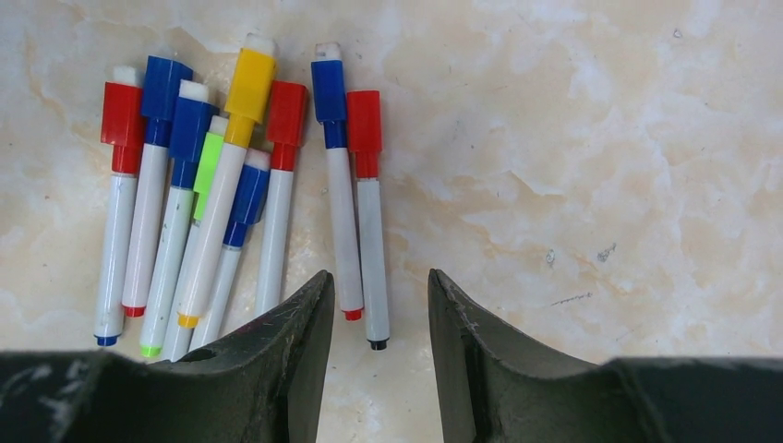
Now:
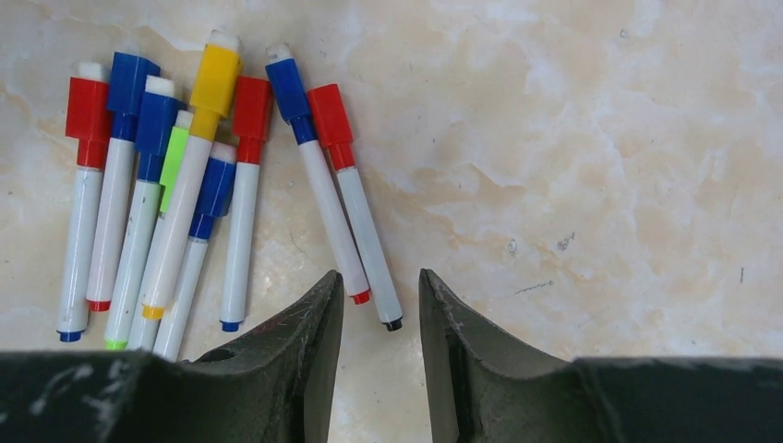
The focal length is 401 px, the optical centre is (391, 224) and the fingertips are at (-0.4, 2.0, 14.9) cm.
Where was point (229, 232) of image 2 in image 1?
[262, 240]
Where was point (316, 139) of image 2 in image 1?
[345, 147]
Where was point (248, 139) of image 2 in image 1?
[283, 146]
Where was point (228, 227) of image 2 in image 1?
[261, 235]
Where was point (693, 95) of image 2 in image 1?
[751, 99]
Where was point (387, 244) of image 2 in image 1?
[421, 253]
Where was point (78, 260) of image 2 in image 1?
[113, 265]
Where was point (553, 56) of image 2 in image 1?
[600, 58]
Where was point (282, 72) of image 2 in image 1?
[326, 73]
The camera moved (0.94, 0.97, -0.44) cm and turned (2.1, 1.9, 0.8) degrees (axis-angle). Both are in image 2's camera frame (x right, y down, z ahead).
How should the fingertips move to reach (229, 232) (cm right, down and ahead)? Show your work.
Same point in image 1: (262, 240)
Lens distortion: small
With the camera's turn undone = (262, 240) rotated by (-2.1, -1.9, -0.8) degrees = (247, 257)
Parallax in y = 257 - 232 = 25 px
Pixels from centre = 257 - 224 = 33 px
Depth = (focal length × move down - pixels from centre × move ahead) / parallax = (401 × 0.97 - 33 × (-0.44)) / 25 = (388.97 - (-14.52)) / 25 = 403.49 / 25 = 16.1 cm
Right of the camera = (x - centre x) × depth / focal length = (229 - 391) × 16.1 / 401 = -6.5 cm
Down from the camera = (y - centre y) × depth / focal length = (232 - 224) × 16.1 / 401 = 0.3 cm
From the fingertips = (right, down, depth) - fingertips = (-6.5, 0.3, 16.1) - (-0.4, 2.0, 14.9) = (-6.1, -1.7, 1.2) cm
Between the fingers? no
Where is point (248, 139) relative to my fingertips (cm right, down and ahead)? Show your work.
Same point in image 1: (283, 146)
Lens distortion: small
With the camera's turn undone = (283, 146) rotated by (-2.1, -1.9, -0.8) degrees = (268, 162)
Parallax in y = 162 - 139 = 23 px
Pixels from centre = 162 - 224 = -62 px
Depth = (focal length × move down - pixels from centre × move ahead) / parallax = (401 × 0.97 - (-62) × (-0.44)) / 23 = (388.97 - 27.28) / 23 = 361.69 / 23 = 15.7 cm
Right of the camera = (x - centre x) × depth / focal length = (248 - 391) × 15.7 / 401 = -5.6 cm
Down from the camera = (y - centre y) × depth / focal length = (139 - 224) × 15.7 / 401 = -3.3 cm
From the fingertips = (right, down, depth) - fingertips = (-5.6, -3.3, 15.7) - (-0.4, 2.0, 14.9) = (-5.2, -5.3, 0.8) cm
Between the fingers? no
